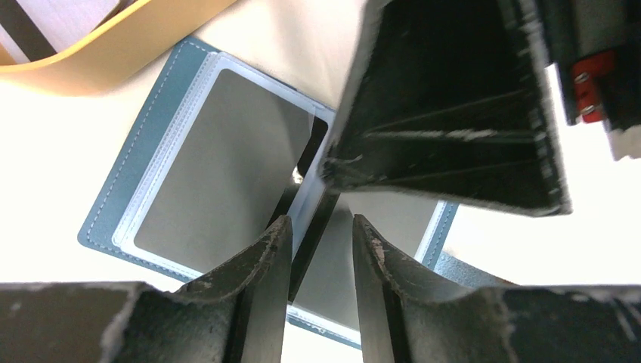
<question>How big is the gap between the gripper tips and the oval tan tray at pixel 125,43?
[A] 6.4 cm
[B] 10.4 cm
[C] 16.8 cm</question>
<answer>B</answer>
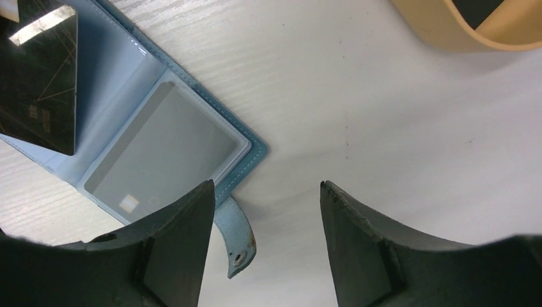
<question>How big is the gap between the gripper tips and the black VIP credit card?
[A] 12.5 cm
[B] 3.0 cm
[C] 4.8 cm
[D] 7.7 cm</question>
<answer>A</answer>
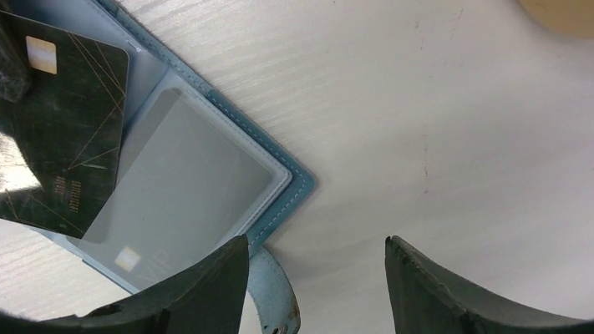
<question>How big is the gap between the gripper tips and the black VIP credit card at pixel 44,138?
[A] 11.3 cm
[B] 19.9 cm</question>
<answer>A</answer>
